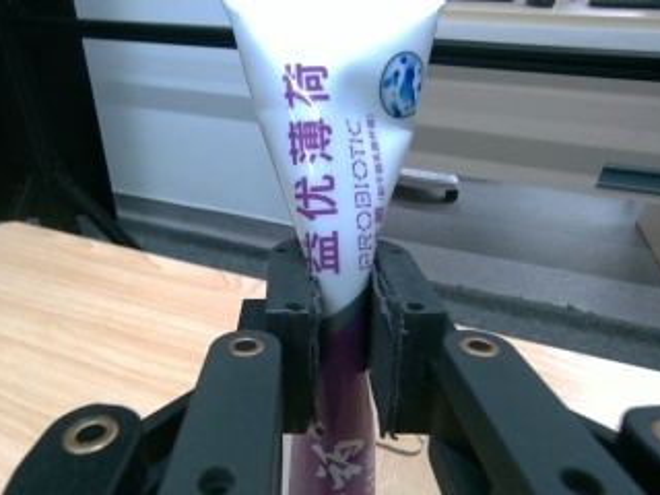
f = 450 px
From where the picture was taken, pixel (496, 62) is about 845 mm away.
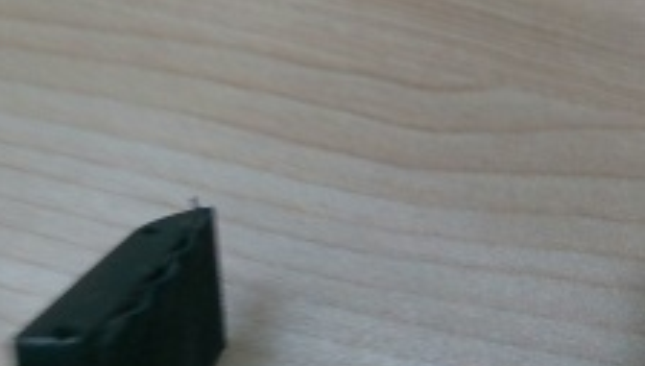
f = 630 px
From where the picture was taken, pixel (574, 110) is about 119 mm away.
